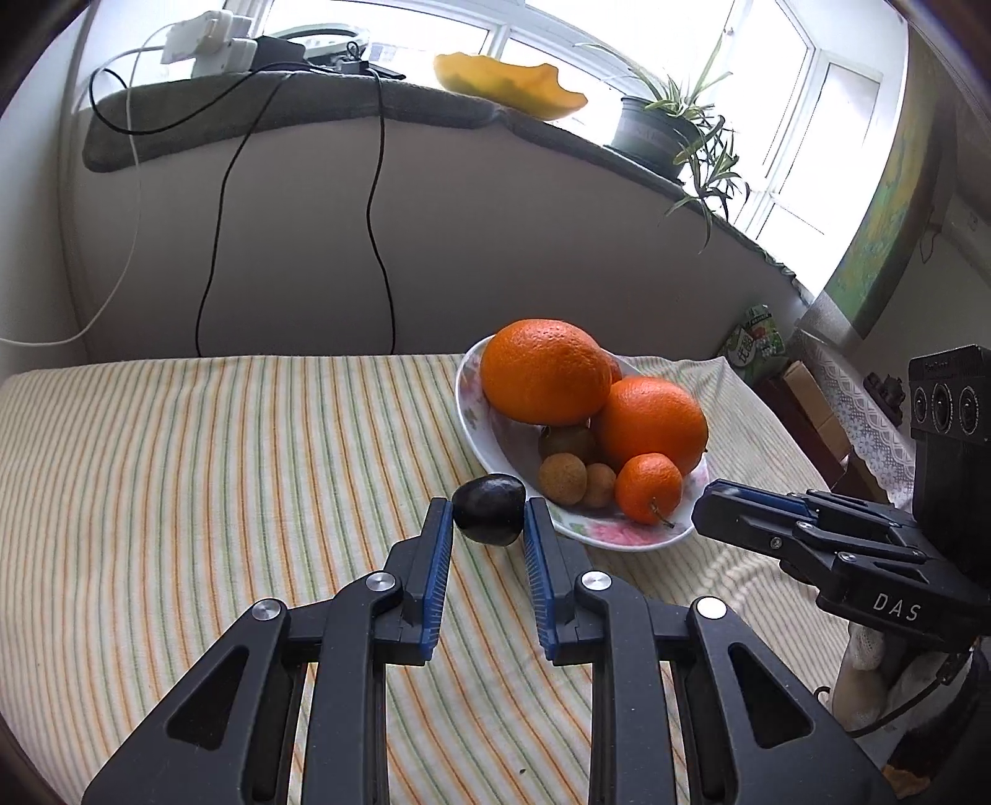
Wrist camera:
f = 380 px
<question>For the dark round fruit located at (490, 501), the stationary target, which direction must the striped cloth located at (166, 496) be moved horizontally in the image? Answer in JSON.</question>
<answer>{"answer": "right"}</answer>
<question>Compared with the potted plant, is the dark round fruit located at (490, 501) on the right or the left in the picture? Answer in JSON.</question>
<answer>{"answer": "left"}</answer>
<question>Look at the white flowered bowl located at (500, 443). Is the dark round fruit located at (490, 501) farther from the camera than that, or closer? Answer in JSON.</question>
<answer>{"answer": "closer"}</answer>
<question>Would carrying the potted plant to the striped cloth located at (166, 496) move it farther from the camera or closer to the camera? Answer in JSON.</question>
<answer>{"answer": "closer"}</answer>
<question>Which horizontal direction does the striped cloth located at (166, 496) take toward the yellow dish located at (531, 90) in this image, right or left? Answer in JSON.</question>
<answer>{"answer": "right"}</answer>
